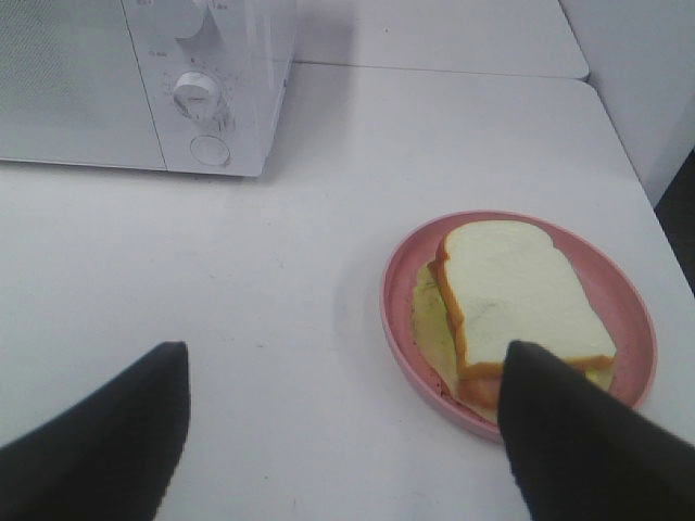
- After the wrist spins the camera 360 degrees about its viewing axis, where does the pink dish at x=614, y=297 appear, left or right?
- right
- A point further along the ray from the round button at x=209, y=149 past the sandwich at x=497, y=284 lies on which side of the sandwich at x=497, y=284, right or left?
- right
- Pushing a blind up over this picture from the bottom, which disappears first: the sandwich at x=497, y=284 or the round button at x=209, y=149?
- the sandwich
